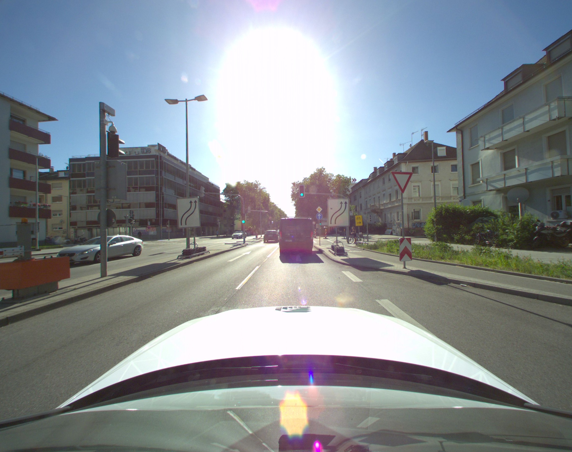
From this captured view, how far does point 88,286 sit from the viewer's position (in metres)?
5.27

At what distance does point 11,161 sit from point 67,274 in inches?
1076

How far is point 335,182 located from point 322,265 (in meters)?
58.6

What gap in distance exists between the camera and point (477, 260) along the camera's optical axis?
788cm

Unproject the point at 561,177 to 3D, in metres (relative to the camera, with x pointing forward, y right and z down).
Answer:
(13.60, 17.24, -2.96)

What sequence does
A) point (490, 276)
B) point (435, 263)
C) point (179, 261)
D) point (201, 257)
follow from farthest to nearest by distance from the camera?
1. point (201, 257)
2. point (179, 261)
3. point (435, 263)
4. point (490, 276)

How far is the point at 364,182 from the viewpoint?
5511cm

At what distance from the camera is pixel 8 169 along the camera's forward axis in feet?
66.6

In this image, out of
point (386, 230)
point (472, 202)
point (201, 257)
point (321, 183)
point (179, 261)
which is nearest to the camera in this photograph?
point (179, 261)

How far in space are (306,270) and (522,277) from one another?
604 cm

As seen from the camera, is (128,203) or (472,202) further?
(128,203)

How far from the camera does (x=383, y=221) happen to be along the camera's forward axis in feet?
137

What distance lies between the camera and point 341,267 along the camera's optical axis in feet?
26.6

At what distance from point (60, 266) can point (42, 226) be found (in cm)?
2768

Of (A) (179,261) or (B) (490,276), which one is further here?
(A) (179,261)

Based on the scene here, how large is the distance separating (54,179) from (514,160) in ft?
231

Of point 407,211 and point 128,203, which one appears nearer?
point 407,211

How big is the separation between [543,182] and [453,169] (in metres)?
23.1

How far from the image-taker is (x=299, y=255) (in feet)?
40.5

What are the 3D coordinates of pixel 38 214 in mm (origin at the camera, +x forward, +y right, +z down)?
(22530, -26455, -1056)

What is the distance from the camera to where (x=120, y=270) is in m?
7.55

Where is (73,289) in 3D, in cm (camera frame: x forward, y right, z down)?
(503, -509, 150)

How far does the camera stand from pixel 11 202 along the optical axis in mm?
20423
